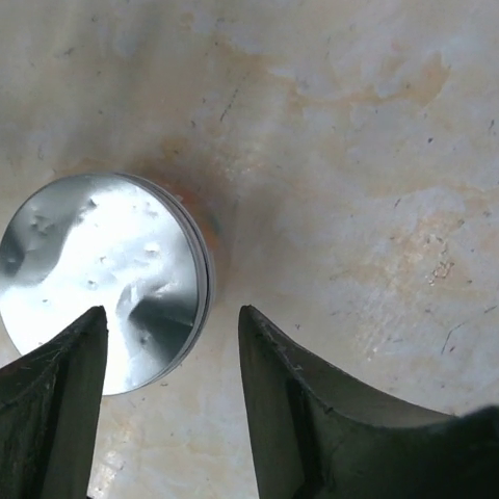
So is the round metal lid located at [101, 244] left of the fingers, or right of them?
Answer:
left
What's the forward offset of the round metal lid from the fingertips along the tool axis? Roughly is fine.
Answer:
26 mm
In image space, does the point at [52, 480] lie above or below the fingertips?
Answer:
below
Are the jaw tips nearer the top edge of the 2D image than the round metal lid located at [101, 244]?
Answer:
no
